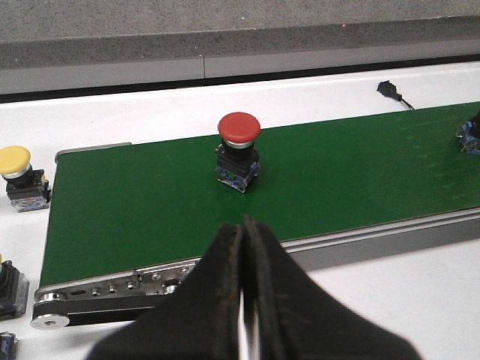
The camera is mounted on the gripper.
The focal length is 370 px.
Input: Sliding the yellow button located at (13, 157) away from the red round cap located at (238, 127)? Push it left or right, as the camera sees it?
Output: Left.
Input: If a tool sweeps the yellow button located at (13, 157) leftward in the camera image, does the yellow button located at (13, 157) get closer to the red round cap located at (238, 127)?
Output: No.
